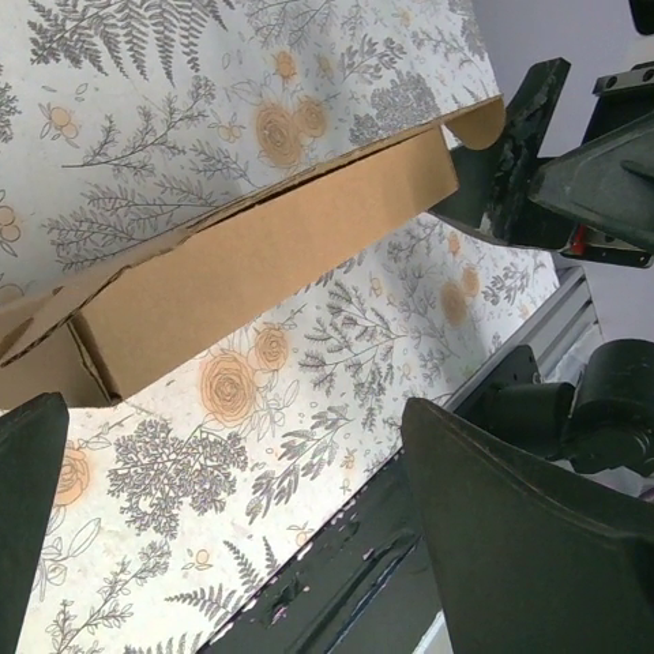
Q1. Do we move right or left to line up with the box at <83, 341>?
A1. For the box at <83, 341>, it's left.

